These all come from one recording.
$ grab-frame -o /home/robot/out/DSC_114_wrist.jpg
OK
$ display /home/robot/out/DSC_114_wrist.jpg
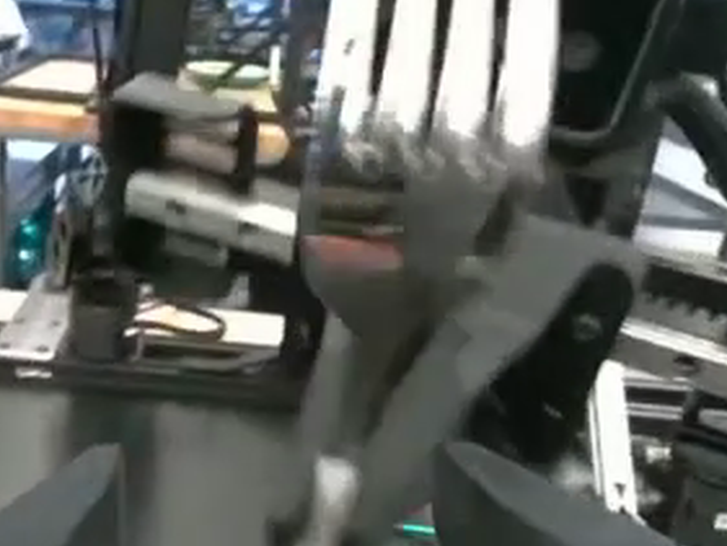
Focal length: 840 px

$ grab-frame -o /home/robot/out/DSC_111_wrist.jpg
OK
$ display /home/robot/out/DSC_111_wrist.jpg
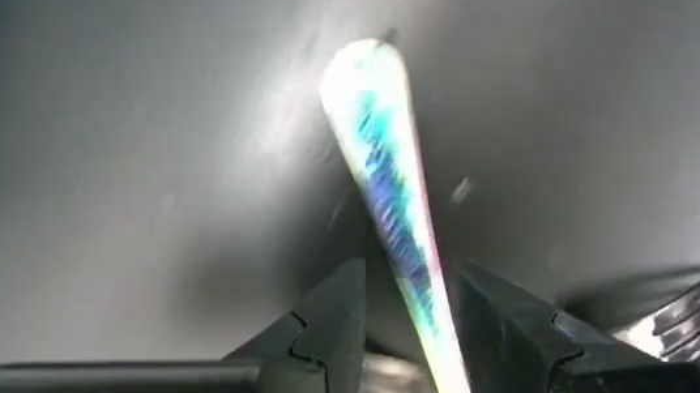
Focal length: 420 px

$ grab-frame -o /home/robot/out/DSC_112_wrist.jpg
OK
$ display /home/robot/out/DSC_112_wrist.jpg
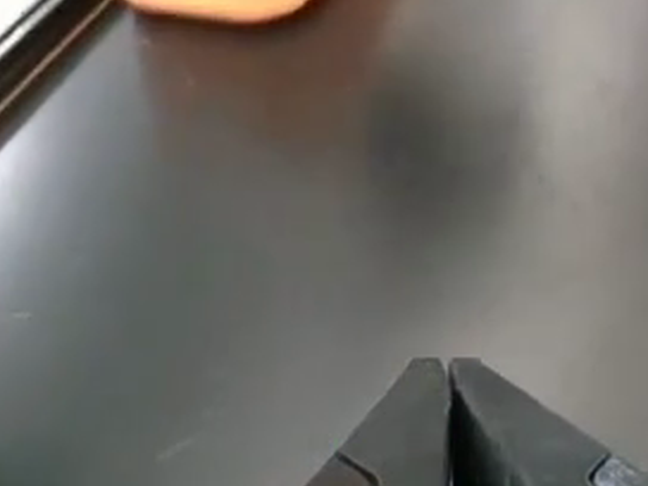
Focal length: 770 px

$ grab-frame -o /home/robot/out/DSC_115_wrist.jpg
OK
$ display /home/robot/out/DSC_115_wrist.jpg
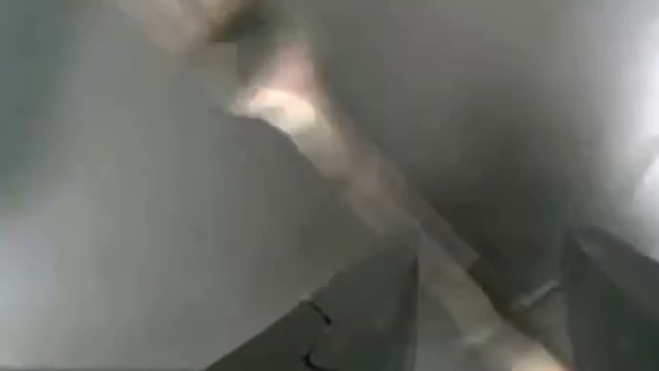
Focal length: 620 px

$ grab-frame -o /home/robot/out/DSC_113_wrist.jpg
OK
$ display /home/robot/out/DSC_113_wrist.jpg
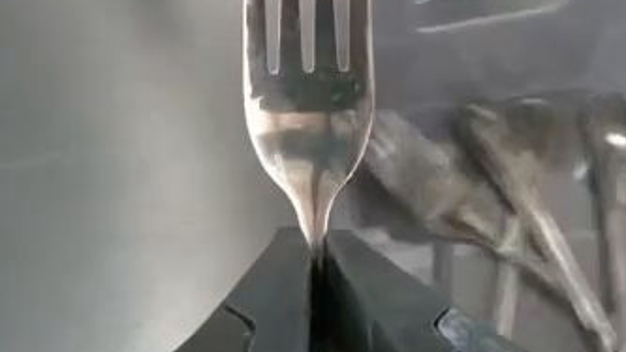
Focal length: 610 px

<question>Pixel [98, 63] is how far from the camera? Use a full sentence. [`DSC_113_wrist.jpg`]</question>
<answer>Seen from the camera, pixel [98, 63] lies at a depth of 30.0 cm.</answer>
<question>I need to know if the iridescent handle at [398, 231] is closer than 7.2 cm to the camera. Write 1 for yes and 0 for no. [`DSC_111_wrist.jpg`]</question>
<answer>0</answer>
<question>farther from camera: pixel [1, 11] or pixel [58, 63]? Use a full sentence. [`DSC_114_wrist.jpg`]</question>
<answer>Of pixel [1, 11] and pixel [58, 63], the one with the larger depth is pixel [1, 11].</answer>
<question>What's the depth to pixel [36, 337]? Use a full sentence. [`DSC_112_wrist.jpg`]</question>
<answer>Pixel [36, 337] is at a depth of 29.2 cm.</answer>
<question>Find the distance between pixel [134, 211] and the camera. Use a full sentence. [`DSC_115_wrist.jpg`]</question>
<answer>Pixel [134, 211] is at a depth of 15.5 cm.</answer>
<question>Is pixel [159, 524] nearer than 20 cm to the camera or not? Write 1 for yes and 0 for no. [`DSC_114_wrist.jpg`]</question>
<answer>0</answer>
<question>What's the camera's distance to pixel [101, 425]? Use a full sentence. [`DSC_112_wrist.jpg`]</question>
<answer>Pixel [101, 425] has a depth from the camera of 25.9 cm.</answer>
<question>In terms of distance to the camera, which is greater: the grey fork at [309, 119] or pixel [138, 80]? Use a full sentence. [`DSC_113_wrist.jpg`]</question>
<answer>Seen from the camera, of the grey fork at [309, 119] and pixel [138, 80] the further one is pixel [138, 80].</answer>
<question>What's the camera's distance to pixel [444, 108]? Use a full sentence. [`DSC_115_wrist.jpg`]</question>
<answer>The scene depth at pixel [444, 108] is 13.2 cm.</answer>
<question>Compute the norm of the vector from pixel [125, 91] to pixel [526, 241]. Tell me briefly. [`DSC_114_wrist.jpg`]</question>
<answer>Straight-line distance, pixel [125, 91] to pixel [526, 241]: 10.5 cm.</answer>
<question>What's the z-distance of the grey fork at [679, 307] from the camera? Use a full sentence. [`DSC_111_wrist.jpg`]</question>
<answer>The grey fork at [679, 307] appears at a camera distance of 12.1 cm.</answer>
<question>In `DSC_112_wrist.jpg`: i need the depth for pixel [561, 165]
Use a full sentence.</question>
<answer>The range from the camera to pixel [561, 165] is 30.4 cm.</answer>
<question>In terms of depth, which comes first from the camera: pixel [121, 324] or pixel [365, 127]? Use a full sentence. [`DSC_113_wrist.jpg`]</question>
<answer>Between pixel [121, 324] and pixel [365, 127], the one closer to the camera is pixel [365, 127].</answer>
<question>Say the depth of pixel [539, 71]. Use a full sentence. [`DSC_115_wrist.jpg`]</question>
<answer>The distance between the lens and pixel [539, 71] is 12.6 cm.</answer>
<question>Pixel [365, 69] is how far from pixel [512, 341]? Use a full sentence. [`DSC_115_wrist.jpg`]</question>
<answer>distance from pixel [512, 341] to pixel [365, 69] is roughly 6.7 cm</answer>
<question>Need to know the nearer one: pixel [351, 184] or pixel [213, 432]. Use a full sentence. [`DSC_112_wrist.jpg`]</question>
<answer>Comparing pixel [351, 184] and pixel [213, 432], the smaller distance from the camera belongs to pixel [213, 432].</answer>
